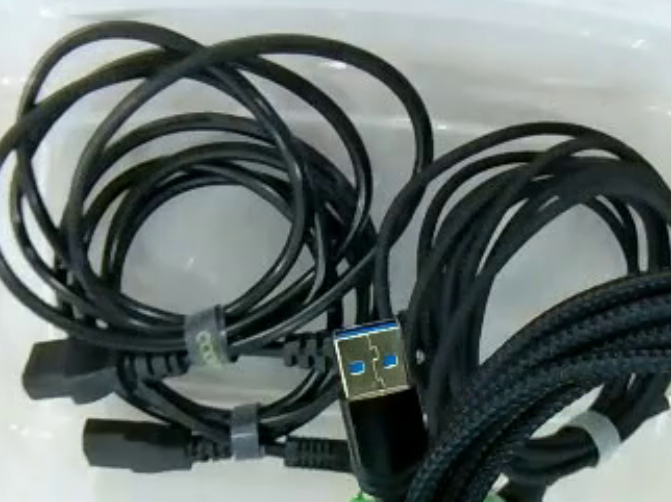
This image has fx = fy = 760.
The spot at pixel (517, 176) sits 0.213 m from the camera.
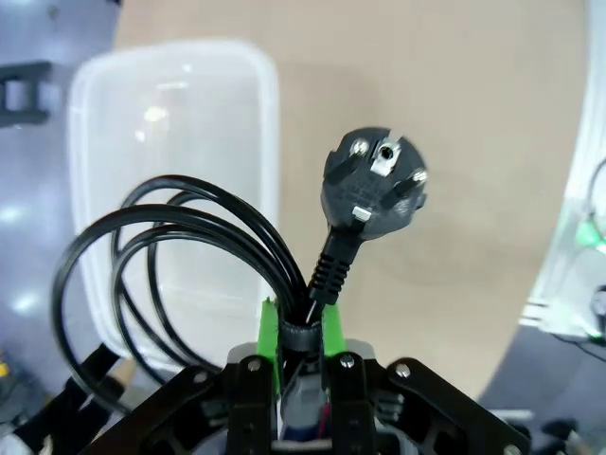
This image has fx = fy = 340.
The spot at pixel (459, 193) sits 0.360 m from the camera.
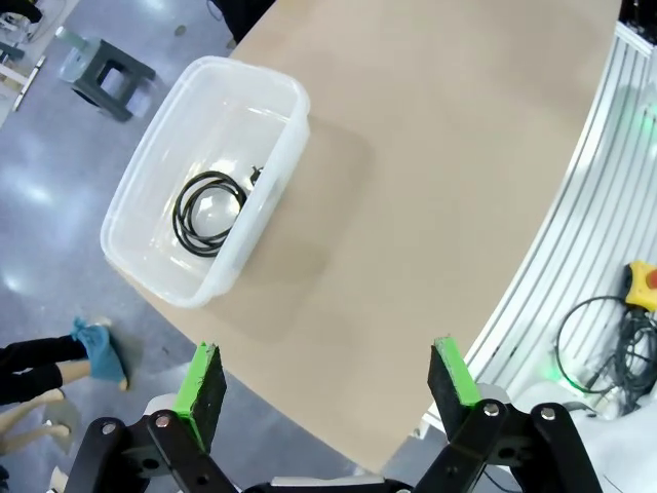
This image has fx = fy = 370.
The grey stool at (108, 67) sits 1.582 m from the camera.
